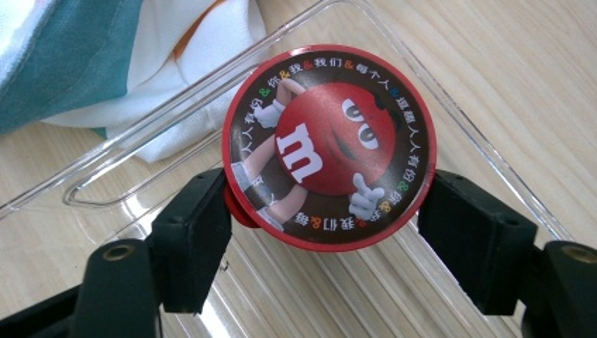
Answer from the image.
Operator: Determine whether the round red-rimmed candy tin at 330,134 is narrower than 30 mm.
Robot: No
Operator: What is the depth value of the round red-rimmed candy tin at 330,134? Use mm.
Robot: Maybe 78 mm.
